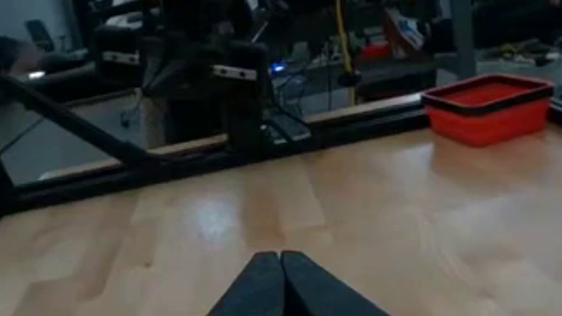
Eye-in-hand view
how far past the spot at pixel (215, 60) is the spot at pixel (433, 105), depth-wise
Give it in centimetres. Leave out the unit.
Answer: 14.8
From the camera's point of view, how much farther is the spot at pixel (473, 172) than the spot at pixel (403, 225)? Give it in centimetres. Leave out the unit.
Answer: 8.6
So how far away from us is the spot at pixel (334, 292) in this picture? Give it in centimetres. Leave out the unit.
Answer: 8.5
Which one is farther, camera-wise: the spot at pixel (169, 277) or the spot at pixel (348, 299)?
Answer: spot at pixel (169, 277)
